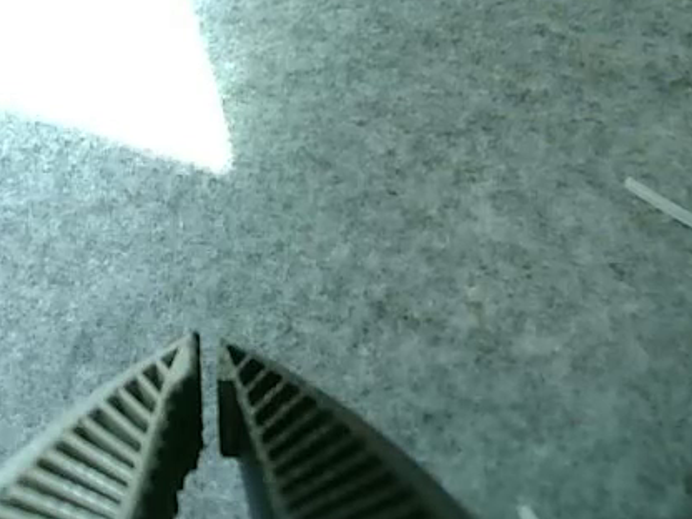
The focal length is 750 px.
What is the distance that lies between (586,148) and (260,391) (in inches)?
5.35

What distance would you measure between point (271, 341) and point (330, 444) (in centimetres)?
10.8

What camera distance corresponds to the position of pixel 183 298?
21.1 cm

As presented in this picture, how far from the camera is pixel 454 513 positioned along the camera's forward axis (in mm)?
85

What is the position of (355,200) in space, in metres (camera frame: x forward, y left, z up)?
(0.216, -0.003, 0.017)

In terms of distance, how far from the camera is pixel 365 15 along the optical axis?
0.779 feet

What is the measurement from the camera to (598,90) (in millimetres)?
219

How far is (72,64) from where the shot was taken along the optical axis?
247mm

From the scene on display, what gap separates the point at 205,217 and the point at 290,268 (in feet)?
0.103

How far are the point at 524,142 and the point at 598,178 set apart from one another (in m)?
0.022

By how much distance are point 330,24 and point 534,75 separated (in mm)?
65

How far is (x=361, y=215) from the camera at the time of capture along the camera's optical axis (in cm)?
21.4

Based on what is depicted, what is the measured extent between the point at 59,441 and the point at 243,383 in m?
0.031

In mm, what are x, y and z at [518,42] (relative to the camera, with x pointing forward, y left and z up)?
(228, -51, 65)

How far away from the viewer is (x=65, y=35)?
25.2 centimetres

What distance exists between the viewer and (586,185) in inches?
8.24

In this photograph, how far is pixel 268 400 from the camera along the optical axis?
10.9 cm

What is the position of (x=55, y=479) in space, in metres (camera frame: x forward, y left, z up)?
(0.089, 0.035, -0.027)
